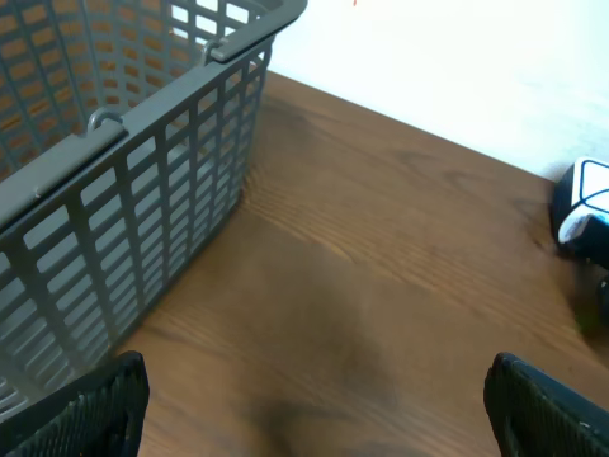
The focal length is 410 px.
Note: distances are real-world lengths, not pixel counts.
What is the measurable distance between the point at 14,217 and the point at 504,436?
0.187 m

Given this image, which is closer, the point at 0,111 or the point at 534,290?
the point at 0,111

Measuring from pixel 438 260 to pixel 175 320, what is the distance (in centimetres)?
34.0

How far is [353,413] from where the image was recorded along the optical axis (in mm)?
408

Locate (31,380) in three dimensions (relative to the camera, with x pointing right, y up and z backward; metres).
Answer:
(-0.179, -0.099, -0.271)

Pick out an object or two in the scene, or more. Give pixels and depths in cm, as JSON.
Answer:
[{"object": "basket wall", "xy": [95, 165], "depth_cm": 19.9}]

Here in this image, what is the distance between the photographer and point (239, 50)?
0.922 feet

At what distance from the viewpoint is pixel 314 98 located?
0.751 metres

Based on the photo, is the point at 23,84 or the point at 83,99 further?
the point at 83,99

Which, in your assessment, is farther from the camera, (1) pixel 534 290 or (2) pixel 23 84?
(1) pixel 534 290

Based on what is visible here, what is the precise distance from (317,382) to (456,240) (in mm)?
293

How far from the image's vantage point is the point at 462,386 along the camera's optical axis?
44.3 centimetres

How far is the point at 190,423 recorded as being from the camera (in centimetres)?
38.1

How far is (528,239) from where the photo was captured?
23.84 inches

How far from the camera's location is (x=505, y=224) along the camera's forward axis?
618mm

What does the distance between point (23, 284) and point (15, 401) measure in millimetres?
112

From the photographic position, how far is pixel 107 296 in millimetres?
307

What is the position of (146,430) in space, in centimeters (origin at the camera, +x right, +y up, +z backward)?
(-14.2, -18.2, -37.1)
